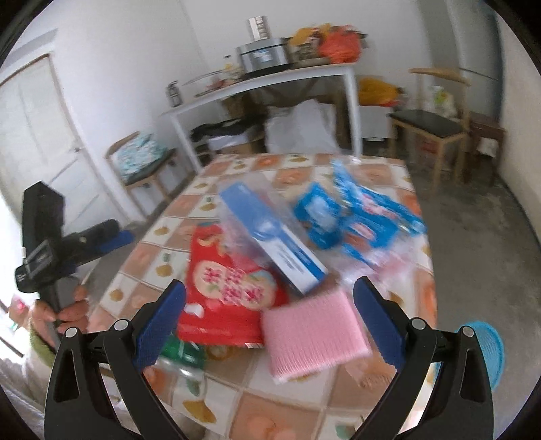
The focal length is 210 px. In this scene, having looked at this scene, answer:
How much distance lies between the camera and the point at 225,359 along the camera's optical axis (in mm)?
224

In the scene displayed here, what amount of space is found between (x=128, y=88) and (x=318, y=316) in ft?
6.913

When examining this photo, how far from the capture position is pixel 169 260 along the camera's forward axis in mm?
398

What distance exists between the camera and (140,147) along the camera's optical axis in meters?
1.317

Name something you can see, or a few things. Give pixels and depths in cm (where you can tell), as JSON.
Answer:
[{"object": "round blue slatted basket", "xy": [487, 349]}, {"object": "soft pink ribbed sponge cloth", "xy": [314, 332], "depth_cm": 19.3}]

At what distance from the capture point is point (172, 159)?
141.6 centimetres

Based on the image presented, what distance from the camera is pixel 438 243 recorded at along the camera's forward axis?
2.378 ft

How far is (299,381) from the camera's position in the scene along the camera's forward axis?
183 millimetres

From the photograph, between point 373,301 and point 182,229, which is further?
point 182,229

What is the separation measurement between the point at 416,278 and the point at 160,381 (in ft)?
1.298

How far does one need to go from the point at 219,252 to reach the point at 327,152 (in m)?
1.440

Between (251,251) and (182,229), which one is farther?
(182,229)

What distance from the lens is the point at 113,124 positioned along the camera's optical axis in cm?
123.7

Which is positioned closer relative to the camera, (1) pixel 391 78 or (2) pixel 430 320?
(2) pixel 430 320

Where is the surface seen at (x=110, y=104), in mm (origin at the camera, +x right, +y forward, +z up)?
(-1325, 1153, 1006)

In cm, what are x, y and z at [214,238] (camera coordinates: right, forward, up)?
(-8.1, 30.8, -2.2)

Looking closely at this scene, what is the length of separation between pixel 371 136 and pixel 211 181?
1517 millimetres

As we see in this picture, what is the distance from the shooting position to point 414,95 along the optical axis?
140.7 cm
